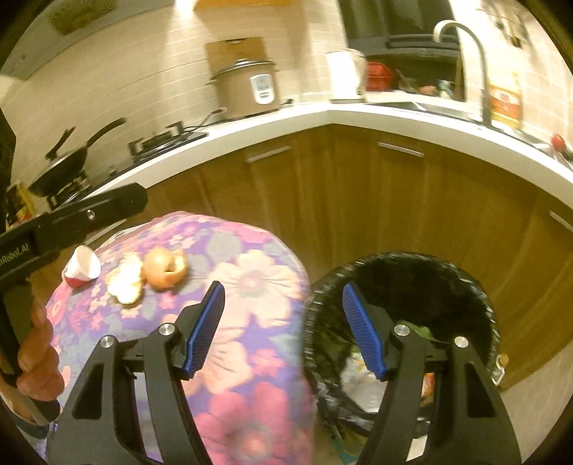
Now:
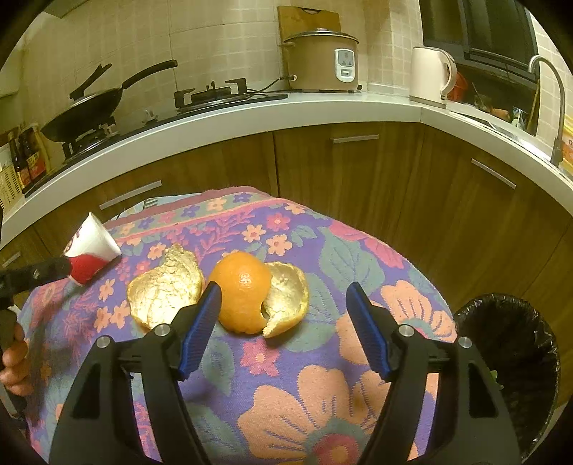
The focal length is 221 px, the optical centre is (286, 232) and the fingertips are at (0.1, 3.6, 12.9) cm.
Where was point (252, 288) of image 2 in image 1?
[160, 262]
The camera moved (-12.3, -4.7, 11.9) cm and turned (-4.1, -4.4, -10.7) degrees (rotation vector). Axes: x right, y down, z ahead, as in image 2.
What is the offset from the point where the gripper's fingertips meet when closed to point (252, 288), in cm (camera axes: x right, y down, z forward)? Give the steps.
Same point in image 1: (160, 262)
Lens distortion: too large to triangulate
Depth ≈ 14.4 cm
Right of the camera ≈ -2.3 cm
Down from the camera ≈ 3.8 cm
From the fingertips = (right, down, depth) − fingertips = (-2.3, 3.8, 14.4) − (0.1, 3.6, 12.9) = (-2.4, 0.2, 1.5) cm
Between the fingers? maybe
